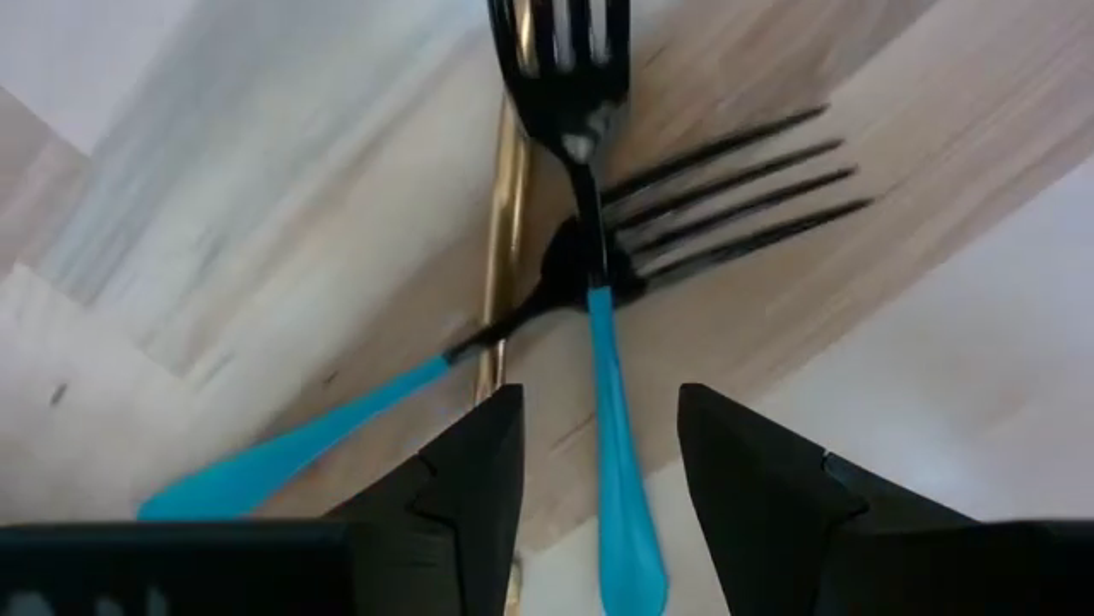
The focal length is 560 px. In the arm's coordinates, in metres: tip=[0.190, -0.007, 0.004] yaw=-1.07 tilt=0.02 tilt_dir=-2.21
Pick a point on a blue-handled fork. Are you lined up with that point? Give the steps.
Blue-handled fork: pixel (609, 449)
Spot straight below the gripper: (598, 383)
Error right in the picture ≈ 0.003 m
Error up in the picture ≈ -0.018 m
Picture right, in the arm's axes = (cos(yaw), sin(yaw)) = (cos(-1.07), sin(-1.07)) = (0.480, -0.877)
Picture up, in the arm's axes = (-sin(yaw), cos(yaw)) = (0.877, 0.480)
Move = error right × picture right + error up × picture up = 0.003 × (0.480, -0.877) + (-0.018) × (0.877, 0.480) = (-0.014, -0.011) m
Target = tip + move = (0.190, -0.007) + (-0.014, -0.011) = (0.176, -0.018) m
Distance to move = √((-0.014)² + (-0.011)²) = 0.018 m
Lined up (within 0.02 m)? 0.018 < 0.02, so yes
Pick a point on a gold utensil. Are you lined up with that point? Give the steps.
Gold utensil: pixel (501, 223)
Spot straight below the gripper: (598, 383)
Error right in the picture ≈ -0.020 m
Error up in the picture ≈ 0.035 m
Picture right, in the arm's axes = (cos(yaw), sin(yaw)) = (cos(-1.07), sin(-1.07)) = (0.480, -0.877)
Picture up, in the arm's axes = (-sin(yaw), cos(yaw)) = (0.877, 0.480)
Move = error right × picture right + error up × picture up = -0.020 × (0.480, -0.877) + 0.035 × (0.877, 0.480) = (0.021, 0.034) m
Target = tip + move = (0.190, -0.007) + (0.021, 0.034) = (0.211, 0.027) m
Distance to move = √(0.021² + 0.034²) = 0.040 m
Lined up (within 0.02 m)? 0.040 ≥ 0.02, so no
